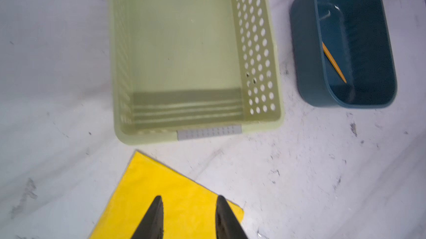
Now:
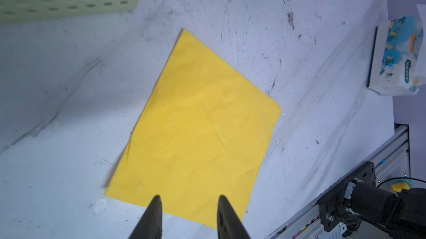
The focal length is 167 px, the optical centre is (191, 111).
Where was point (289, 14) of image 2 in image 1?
[352, 124]
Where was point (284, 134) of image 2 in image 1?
[350, 229]
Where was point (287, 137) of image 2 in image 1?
[353, 233]
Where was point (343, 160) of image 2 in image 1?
out of view
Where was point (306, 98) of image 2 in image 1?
[372, 197]
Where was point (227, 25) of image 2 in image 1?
[302, 132]
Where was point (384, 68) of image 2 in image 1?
out of view
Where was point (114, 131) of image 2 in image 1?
hidden
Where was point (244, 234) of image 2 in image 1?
on the gripper
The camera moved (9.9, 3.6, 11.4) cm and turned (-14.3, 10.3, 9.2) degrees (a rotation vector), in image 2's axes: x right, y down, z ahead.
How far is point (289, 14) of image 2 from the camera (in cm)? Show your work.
Match in image 1: (352, 124)
Lens distortion: small, but non-square pixels can throw off triangulation
Depth by eye: about 27.7 cm
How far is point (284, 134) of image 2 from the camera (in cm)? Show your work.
Match in image 1: (350, 229)
Lens distortion: small, but non-square pixels can throw off triangulation
Depth by eye: about 28.7 cm
